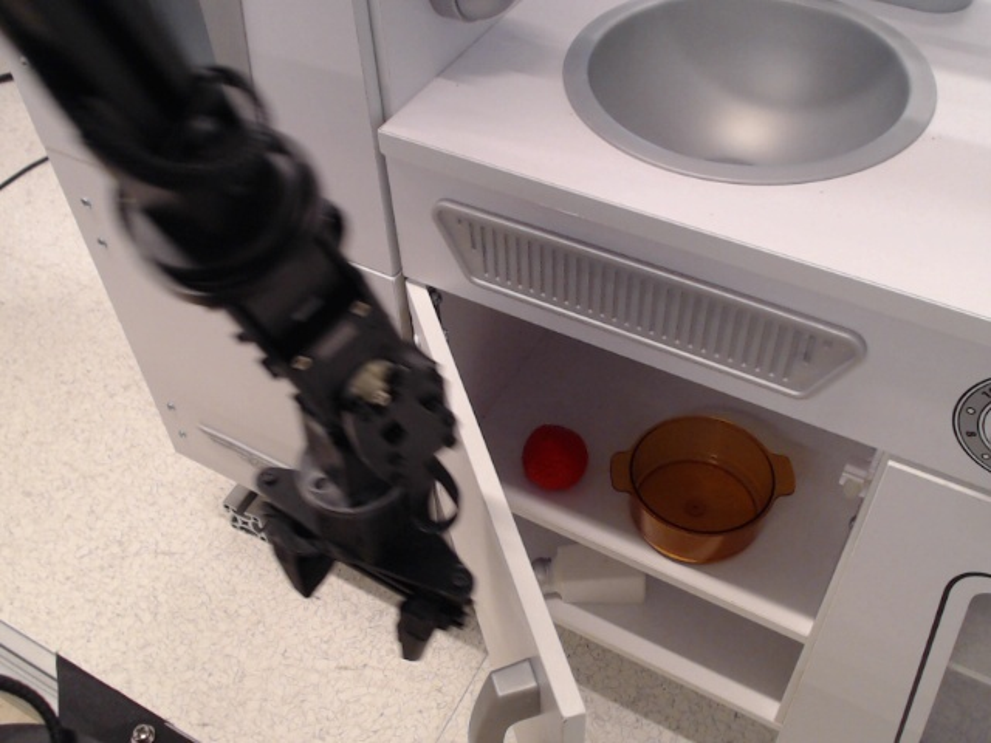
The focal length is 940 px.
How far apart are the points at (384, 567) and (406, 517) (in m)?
0.02
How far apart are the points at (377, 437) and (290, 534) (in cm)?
11.7
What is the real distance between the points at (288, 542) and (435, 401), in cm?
11.1
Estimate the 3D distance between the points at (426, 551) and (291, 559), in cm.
6.6
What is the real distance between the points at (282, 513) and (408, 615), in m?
0.07
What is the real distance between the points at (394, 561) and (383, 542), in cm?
1.0
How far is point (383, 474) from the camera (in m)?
0.32
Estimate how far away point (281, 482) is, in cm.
38.9
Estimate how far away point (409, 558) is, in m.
0.37
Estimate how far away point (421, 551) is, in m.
0.37
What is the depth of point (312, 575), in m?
0.42
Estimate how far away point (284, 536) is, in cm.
39.0
